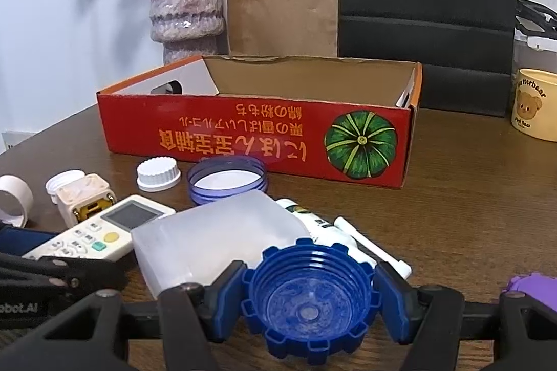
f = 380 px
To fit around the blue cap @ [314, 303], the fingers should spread 45 mm.
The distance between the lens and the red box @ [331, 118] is 299 mm.
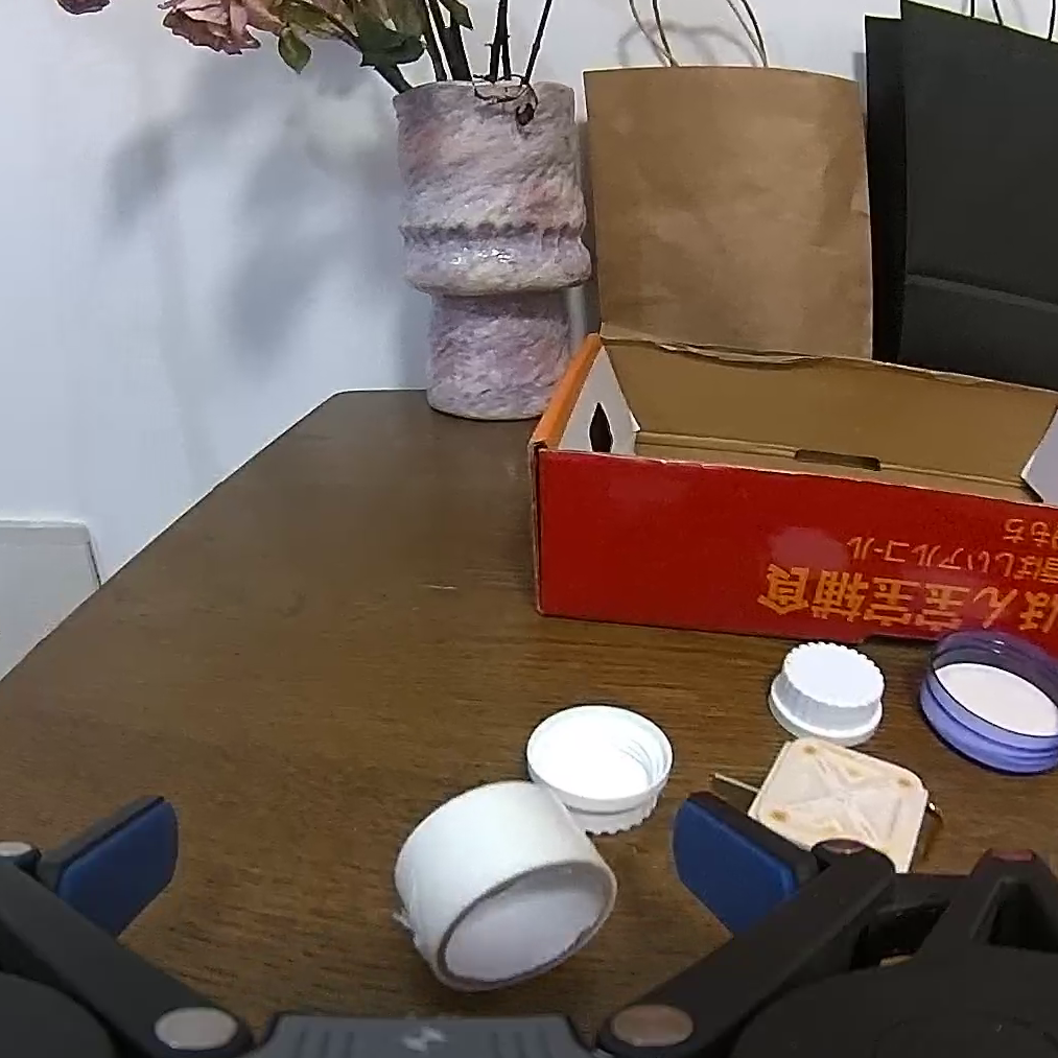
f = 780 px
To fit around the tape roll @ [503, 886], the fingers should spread 42 mm.
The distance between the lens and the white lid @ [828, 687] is 230 mm.
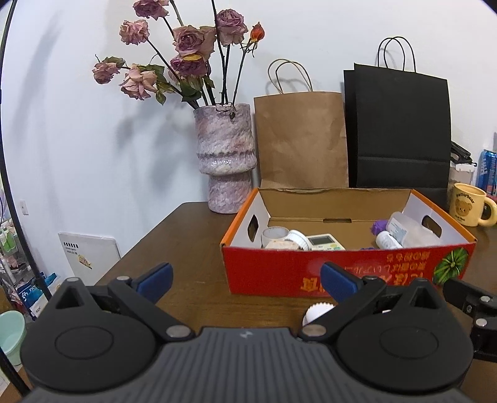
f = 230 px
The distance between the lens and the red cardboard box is 434 mm.
